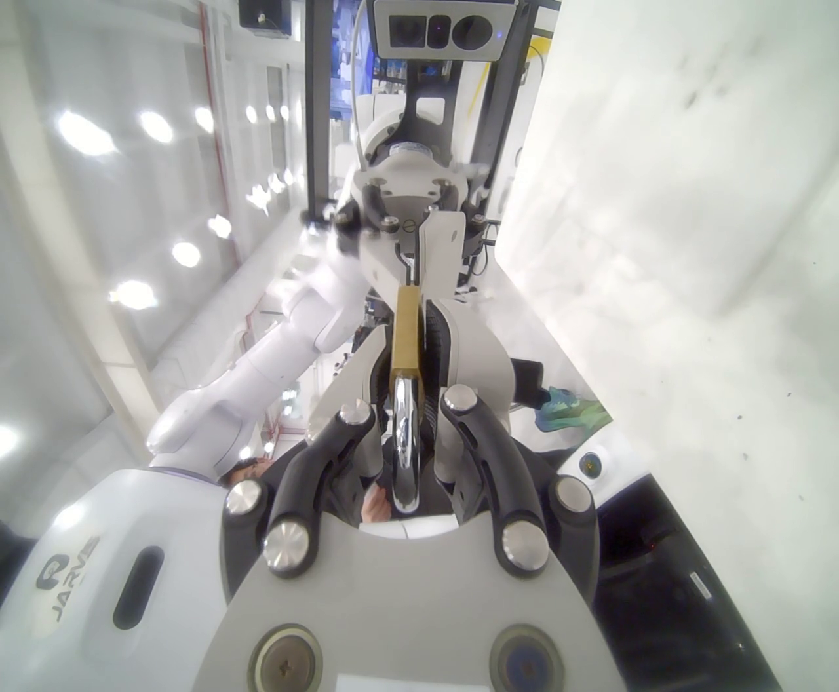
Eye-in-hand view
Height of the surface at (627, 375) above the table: 0.0 centimetres
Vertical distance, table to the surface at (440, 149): 16.8 centimetres
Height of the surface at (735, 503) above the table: 0.0 centimetres
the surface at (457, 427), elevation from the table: 18.6 centimetres
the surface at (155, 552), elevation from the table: 40.4 centimetres
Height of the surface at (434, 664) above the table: 19.8 centimetres
